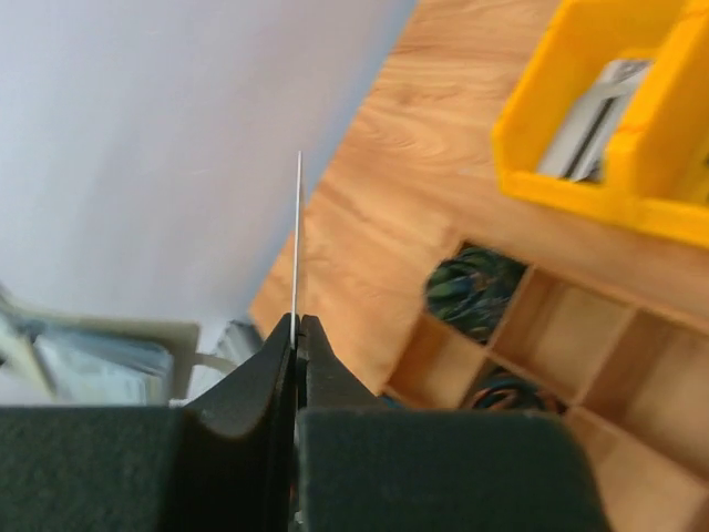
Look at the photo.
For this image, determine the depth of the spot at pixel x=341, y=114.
It's roughly 79.9 centimetres from the lens.

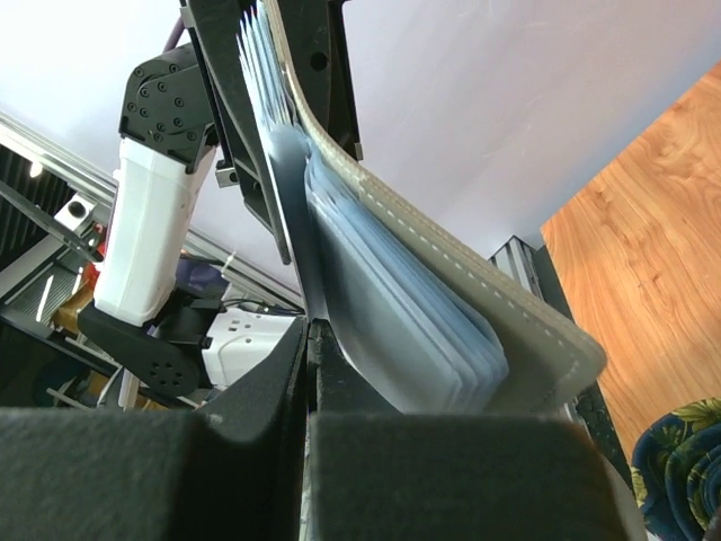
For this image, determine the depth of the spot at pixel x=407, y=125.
It's roughly 64.4 centimetres from the lens.

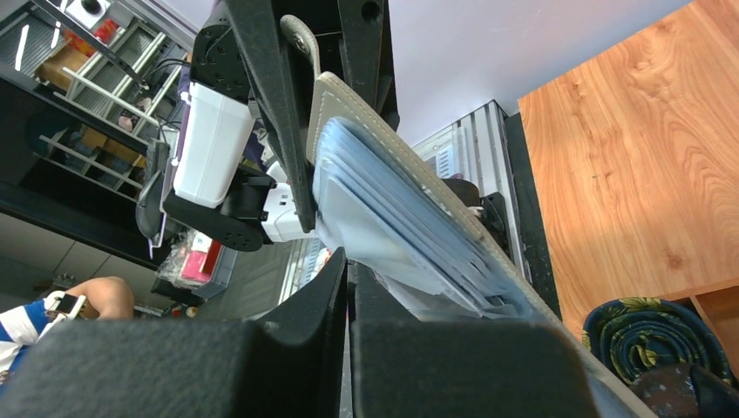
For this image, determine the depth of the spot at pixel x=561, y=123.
It's roughly 54.1 centimetres from the lens.

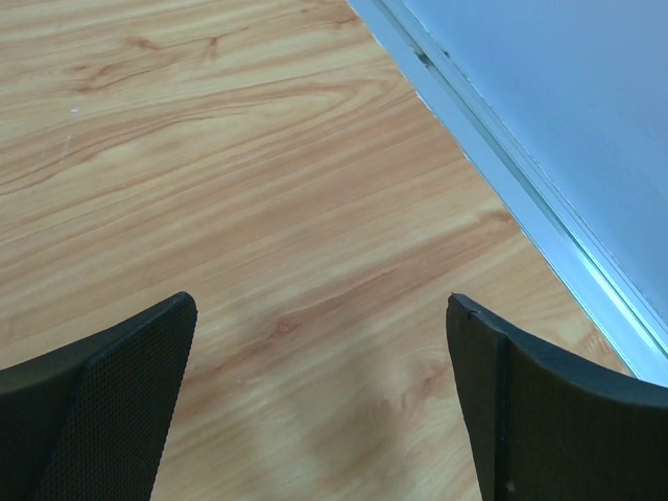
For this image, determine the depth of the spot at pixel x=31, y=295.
It's roughly 18.8 centimetres from the lens.

